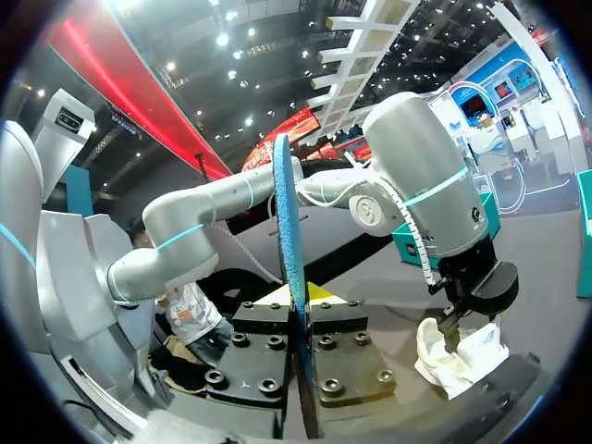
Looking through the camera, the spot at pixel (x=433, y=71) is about 573.0 cm away.
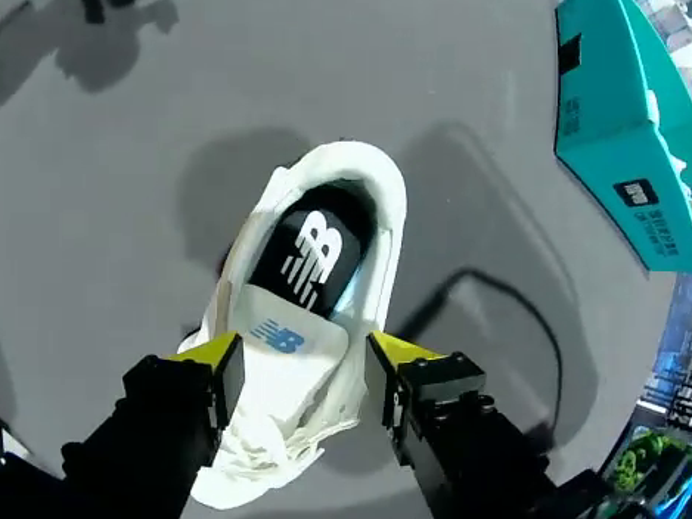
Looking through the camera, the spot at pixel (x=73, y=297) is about 19.2 cm away.
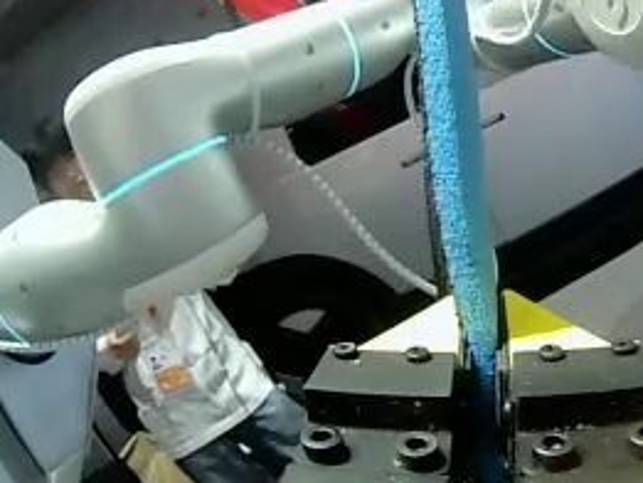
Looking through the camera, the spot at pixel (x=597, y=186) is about 244.4 cm away.
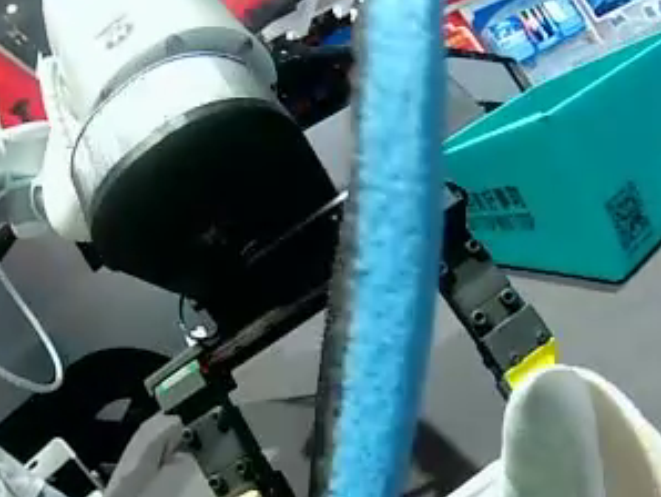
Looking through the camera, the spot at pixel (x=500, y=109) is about 68.5 cm away.
